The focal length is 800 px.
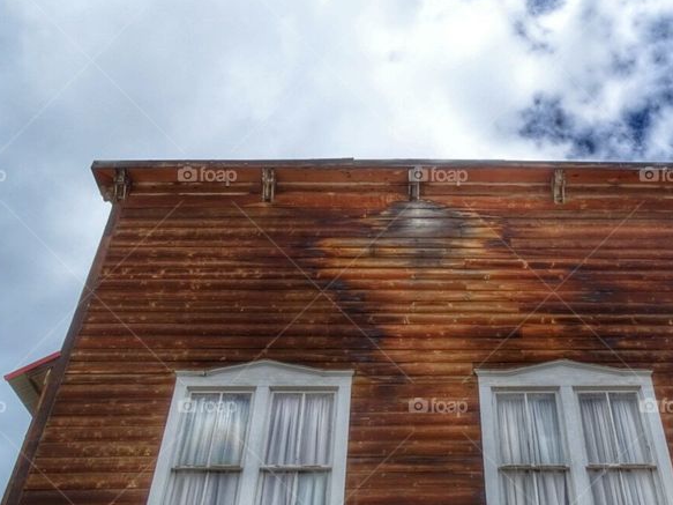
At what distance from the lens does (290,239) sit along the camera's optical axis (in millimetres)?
11526

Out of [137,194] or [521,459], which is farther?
[137,194]

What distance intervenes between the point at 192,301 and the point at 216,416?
1.82m

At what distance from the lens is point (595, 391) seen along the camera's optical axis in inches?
371

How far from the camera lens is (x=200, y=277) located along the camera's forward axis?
435 inches

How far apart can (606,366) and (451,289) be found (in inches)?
88.9

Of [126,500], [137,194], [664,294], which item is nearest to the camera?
[126,500]

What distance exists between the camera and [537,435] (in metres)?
9.08

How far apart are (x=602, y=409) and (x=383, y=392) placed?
2607 mm

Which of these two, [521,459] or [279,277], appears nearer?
[521,459]

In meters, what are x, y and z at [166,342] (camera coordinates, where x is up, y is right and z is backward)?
(-1.14, -2.12, -10.35)

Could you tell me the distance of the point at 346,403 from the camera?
945 centimetres

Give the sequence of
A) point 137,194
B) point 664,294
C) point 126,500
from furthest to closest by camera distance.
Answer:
point 137,194 > point 664,294 > point 126,500

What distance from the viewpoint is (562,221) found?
1141 cm

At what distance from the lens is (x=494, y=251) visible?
11.1 meters

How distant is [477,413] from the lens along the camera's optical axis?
30.4 feet

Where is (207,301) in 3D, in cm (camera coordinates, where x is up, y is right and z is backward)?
(-64, -169, -1078)

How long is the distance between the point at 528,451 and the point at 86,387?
17.3ft

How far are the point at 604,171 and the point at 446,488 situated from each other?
18.2ft

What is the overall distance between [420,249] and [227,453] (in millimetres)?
3893

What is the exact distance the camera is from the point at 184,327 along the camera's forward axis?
1049cm

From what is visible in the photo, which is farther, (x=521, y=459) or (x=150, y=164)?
(x=150, y=164)

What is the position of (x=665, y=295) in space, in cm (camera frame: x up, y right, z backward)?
(-58, 441, -1037)
